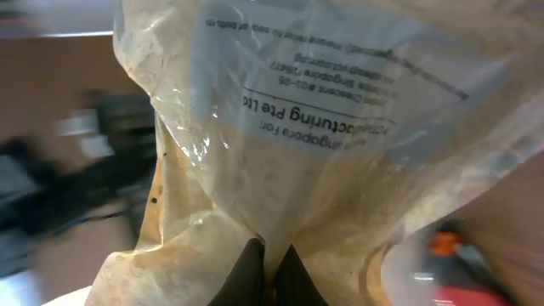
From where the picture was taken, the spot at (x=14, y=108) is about 32.1 in away.
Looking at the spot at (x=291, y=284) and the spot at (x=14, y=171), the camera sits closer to the spot at (x=291, y=284).
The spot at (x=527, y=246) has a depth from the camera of 7.9 in.
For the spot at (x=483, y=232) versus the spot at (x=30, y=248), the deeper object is the spot at (x=30, y=248).
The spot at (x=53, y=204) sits 13.3 in from the camera.
